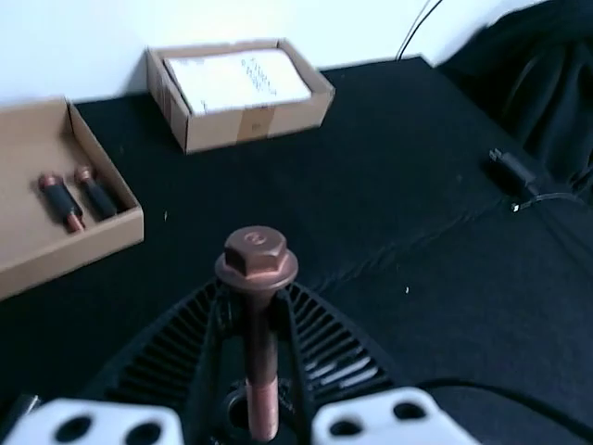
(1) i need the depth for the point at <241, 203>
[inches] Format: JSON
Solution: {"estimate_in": 14.9}
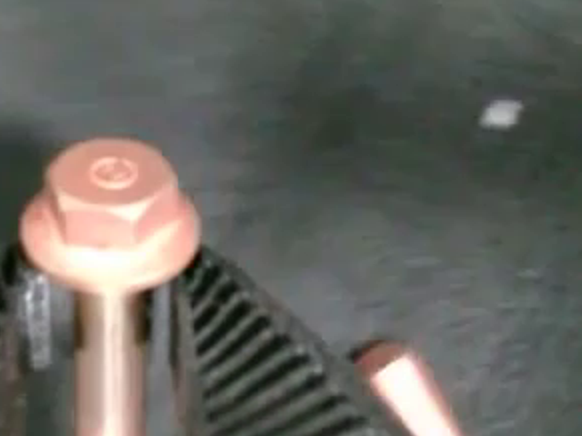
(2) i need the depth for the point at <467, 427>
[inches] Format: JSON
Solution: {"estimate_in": 6.7}
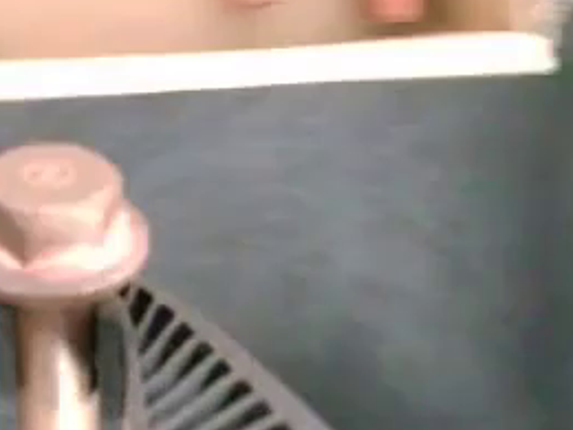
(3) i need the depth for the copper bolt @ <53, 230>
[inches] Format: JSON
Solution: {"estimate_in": 4.2}
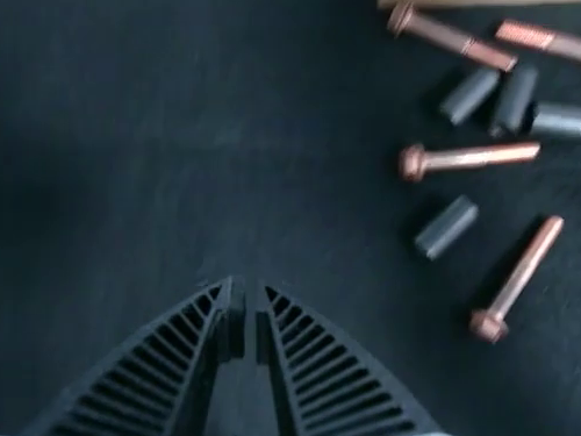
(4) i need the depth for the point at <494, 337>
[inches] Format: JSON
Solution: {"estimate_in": 10.3}
